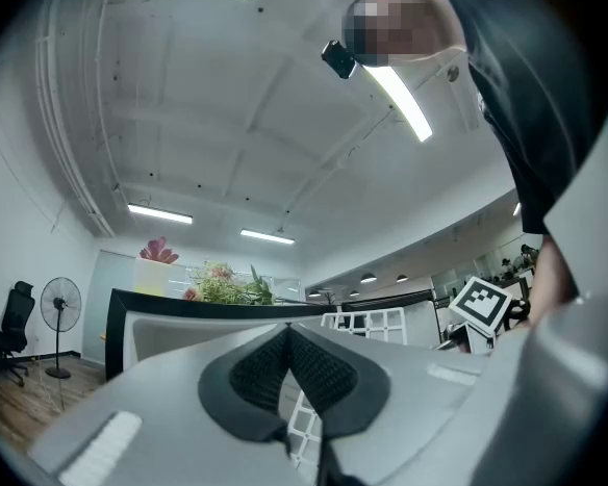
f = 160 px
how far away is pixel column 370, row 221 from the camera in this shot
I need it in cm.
406.6 cm
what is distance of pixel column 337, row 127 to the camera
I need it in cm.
235.7 cm
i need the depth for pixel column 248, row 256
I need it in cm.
459.3 cm
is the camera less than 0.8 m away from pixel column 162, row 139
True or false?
false
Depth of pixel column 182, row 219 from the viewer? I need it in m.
2.429 m
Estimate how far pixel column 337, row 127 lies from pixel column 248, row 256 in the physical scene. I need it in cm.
400.0 cm
